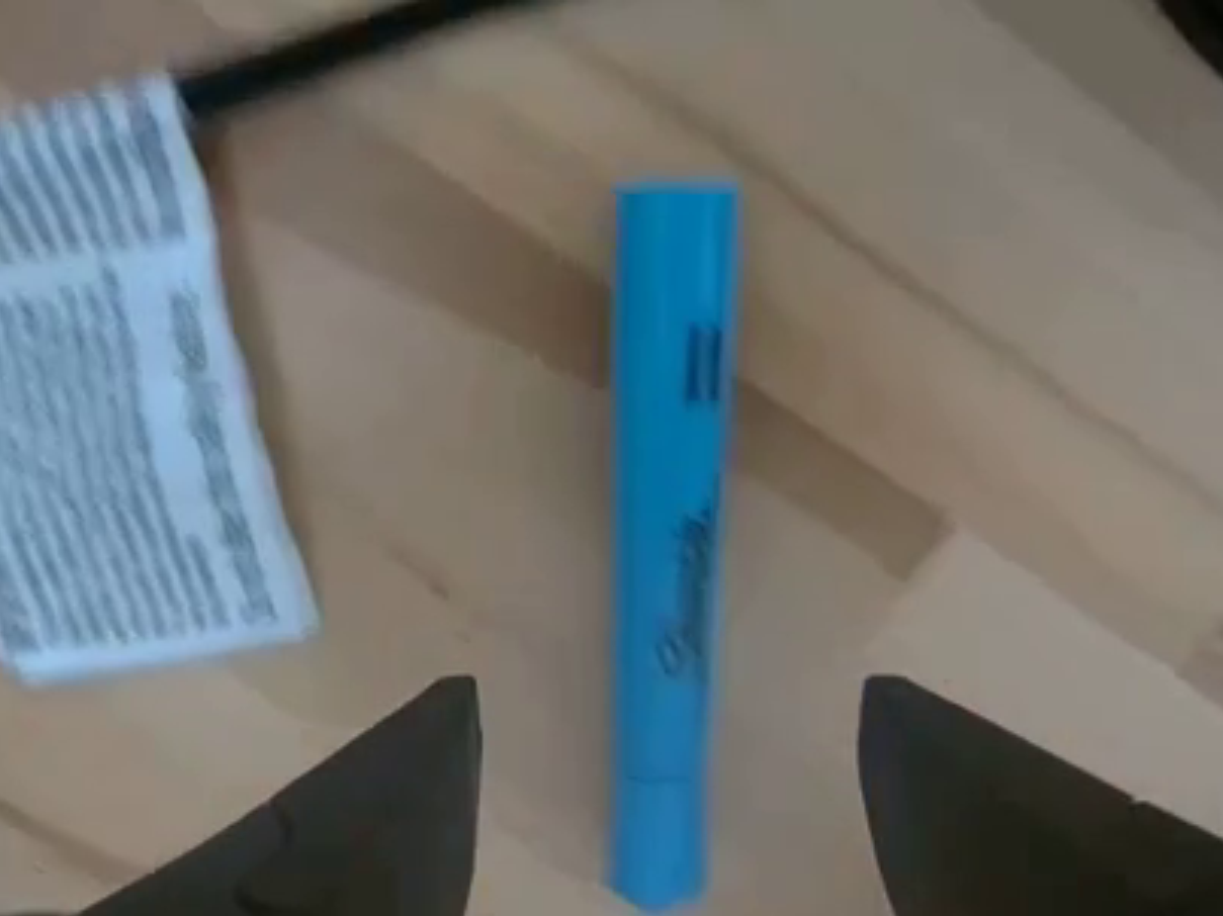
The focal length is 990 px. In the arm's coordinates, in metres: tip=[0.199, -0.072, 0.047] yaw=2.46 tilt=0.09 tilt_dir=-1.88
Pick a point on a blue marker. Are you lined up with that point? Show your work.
Blue marker: at (672, 544)
Going straight down, the gripper lands at: (662, 593)
Offset right in the picture ≈ 0.002 m
Offset up in the picture ≈ 0.008 m
Picture right, in the arm's axes = (cos(yaw), sin(yaw)) = (cos(2.46), sin(2.46)) = (-0.777, 0.630)
Picture up, in the arm's axes = (-sin(yaw), cos(yaw)) = (-0.630, -0.777)
Move = offset right * picture right + offset up * picture up = 0.002 * (-0.777, 0.630) + 0.008 * (-0.630, -0.777) = (-0.007, -0.005) m
Goal = tip + move = (0.199, -0.072) + (-0.007, -0.005) = (0.192, -0.077) m
Length of the move = sqrt((-0.007)^2 + (-0.005)^2) = 0.009 m
Lined up (within 0.02 m)? 0.009 < 0.02, so yes
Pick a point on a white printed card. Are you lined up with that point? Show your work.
White printed card: at (92, 380)
Going straight down, the gripper lands at: (662, 593)
Offset right in the picture ≈ -0.088 m
Offset up in the picture ≈ 0.031 m
Picture right, in the arm's axes = (cos(yaw), sin(yaw)) = (cos(2.46), sin(2.46)) = (-0.777, 0.630)
Picture up, in the arm's axes = (-sin(yaw), cos(yaw)) = (-0.630, -0.777)
Move = offset right * picture right + offset up * picture up = -0.088 * (-0.777, 0.630) + 0.031 * (-0.630, -0.777) = (0.049, -0.080) m
Goal = tip + move = (0.199, -0.072) + (0.049, -0.080) = (0.248, -0.152) m
Length of the move = sqrt(0.049^2 + (-0.080)^2) = 0.094 m
Lined up (within 0.02 m)? 0.094 >= 0.02, so no
